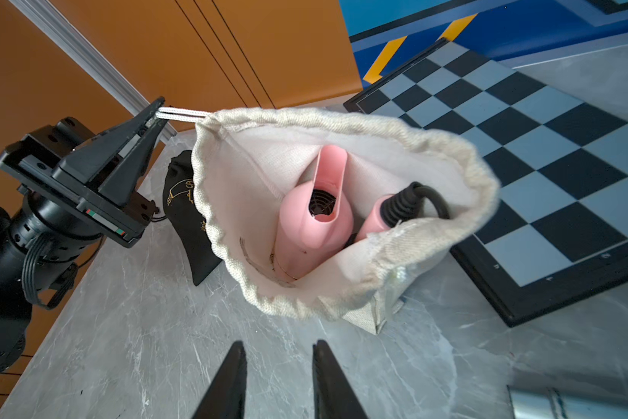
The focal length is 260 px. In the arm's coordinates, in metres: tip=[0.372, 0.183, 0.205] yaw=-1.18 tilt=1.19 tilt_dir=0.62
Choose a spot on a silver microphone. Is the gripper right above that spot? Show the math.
Silver microphone: at (574, 413)
Where the gripper would land: (384, 397)
Gap right in the picture ≈ 0.114 m
Gap up in the picture ≈ -0.012 m
Picture right, in the arm's axes = (cos(yaw), sin(yaw)) = (cos(-1.18), sin(-1.18)) = (0.381, -0.925)
Picture up, in the arm's axes = (-sin(yaw), cos(yaw)) = (0.925, 0.381)
Move = gap right × picture right + gap up × picture up = 0.114 × (0.381, -0.925) + (-0.012) × (0.925, 0.381) = (0.032, -0.110) m
Goal = tip + move = (0.372, 0.183) + (0.032, -0.110) = (0.404, 0.073) m
Length of the move = √(0.032² + (-0.110)²) = 0.115 m
Lined up (within 0.02 m)? 0.115 ≥ 0.02, so no
